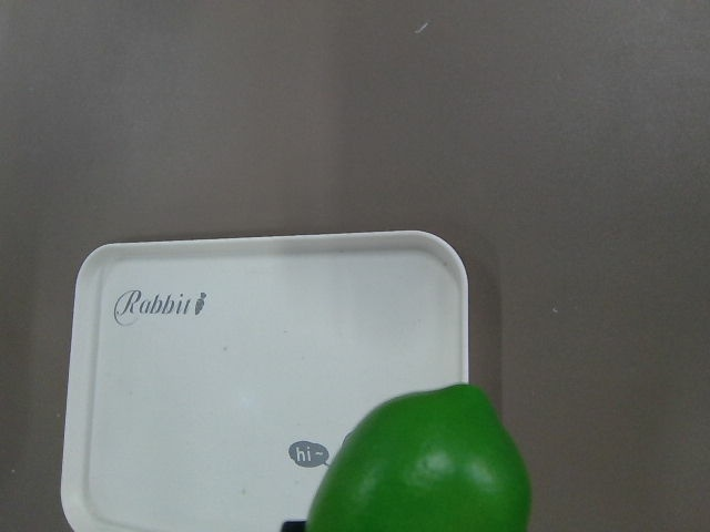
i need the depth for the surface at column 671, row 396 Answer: It's 26.4 cm away.
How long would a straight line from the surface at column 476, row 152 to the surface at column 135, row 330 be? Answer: Somewhere around 28.3 cm.
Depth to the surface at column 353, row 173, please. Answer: Around 34.3 cm.
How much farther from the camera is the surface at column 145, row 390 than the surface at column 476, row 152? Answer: By about 7.1 cm.
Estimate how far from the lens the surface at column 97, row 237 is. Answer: The depth is 42.2 cm.
